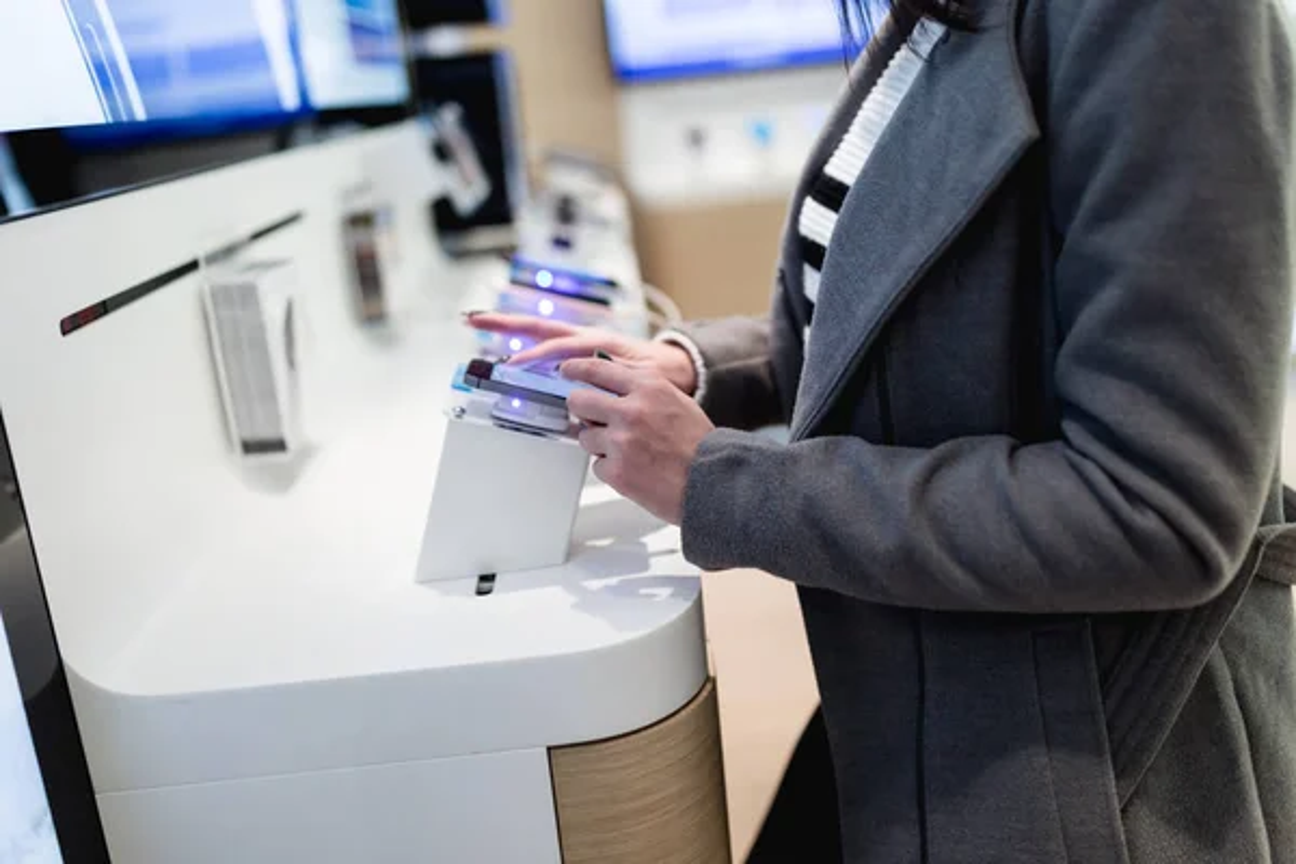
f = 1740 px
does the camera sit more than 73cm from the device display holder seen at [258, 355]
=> Yes
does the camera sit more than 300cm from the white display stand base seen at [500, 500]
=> No
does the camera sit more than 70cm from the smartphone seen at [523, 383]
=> Yes
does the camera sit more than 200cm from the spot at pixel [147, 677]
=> No
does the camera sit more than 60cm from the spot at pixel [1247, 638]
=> Yes
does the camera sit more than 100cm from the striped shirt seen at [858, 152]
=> Yes
